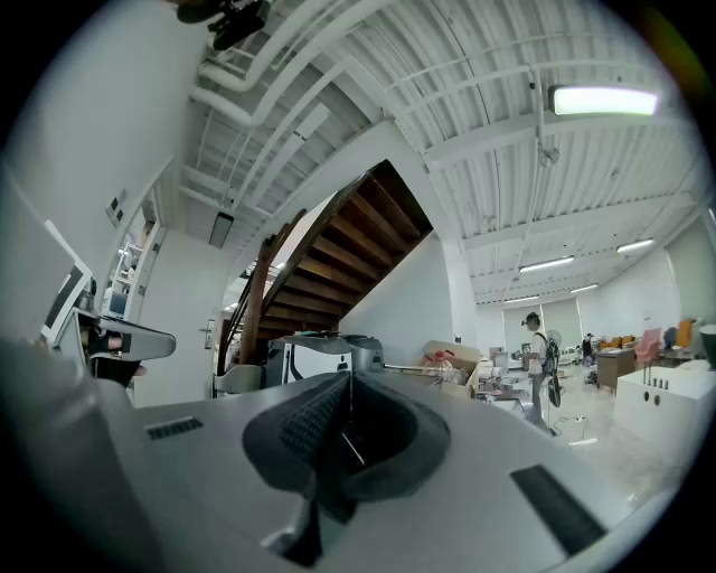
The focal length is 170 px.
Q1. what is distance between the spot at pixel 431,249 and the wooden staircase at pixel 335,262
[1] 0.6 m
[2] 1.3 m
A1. [2]

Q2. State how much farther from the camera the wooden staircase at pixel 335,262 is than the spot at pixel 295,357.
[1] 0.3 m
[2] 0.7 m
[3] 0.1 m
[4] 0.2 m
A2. [2]

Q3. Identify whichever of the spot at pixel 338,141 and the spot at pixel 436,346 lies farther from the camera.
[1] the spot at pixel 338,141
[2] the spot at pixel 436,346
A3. [2]

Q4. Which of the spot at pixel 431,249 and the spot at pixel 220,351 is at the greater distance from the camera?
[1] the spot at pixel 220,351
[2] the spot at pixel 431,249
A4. [1]

